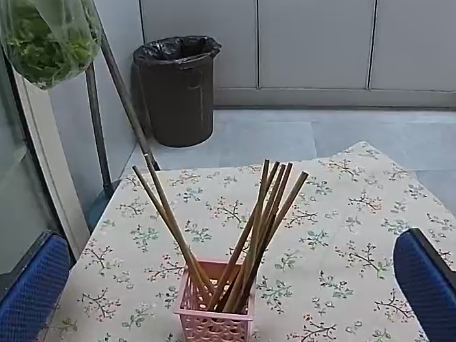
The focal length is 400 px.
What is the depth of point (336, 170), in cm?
68.6
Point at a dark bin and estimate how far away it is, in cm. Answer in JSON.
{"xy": [174, 67], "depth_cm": 114.3}
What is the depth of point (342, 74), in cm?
140.1
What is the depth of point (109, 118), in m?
1.082
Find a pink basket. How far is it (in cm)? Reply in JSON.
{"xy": [209, 333], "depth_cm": 37.8}
